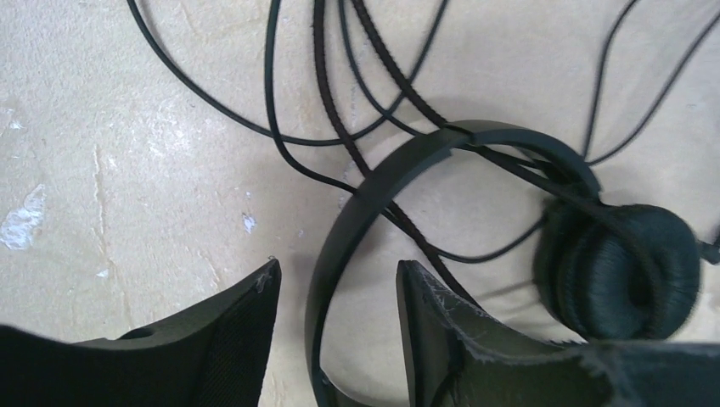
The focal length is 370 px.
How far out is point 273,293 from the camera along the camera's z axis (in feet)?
0.435

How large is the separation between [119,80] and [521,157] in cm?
17.0

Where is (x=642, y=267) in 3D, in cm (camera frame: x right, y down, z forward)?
(11.7, 2.6, 15.3)

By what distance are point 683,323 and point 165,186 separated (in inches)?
9.38

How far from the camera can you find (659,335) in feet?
0.525

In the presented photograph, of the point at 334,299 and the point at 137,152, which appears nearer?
the point at 137,152

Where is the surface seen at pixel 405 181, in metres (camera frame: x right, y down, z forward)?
(0.014, -0.009, 0.132)

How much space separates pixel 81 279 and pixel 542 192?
21.4cm

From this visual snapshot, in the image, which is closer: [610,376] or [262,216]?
[610,376]

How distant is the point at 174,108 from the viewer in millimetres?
143

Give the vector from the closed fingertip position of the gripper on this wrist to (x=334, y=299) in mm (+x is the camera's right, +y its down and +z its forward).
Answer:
(-7, 19, 26)

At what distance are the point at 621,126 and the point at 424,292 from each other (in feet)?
0.474

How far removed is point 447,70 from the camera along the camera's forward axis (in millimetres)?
158

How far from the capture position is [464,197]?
174mm

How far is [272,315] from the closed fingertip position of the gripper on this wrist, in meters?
0.034

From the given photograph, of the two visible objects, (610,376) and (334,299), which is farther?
(334,299)

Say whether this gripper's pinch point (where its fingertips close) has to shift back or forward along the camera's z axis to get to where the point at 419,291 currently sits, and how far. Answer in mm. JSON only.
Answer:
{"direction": "back", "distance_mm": 29}

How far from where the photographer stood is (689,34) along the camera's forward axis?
0.174 m

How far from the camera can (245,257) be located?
162 millimetres

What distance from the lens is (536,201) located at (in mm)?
181

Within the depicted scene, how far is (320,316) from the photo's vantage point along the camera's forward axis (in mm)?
138

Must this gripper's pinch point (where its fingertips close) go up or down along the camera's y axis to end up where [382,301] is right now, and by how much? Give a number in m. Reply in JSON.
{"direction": "down", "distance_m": 0.021}

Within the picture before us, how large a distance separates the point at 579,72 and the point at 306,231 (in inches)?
5.75

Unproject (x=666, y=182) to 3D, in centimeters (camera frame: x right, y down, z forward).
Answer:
(16.0, -1.3, 19.2)
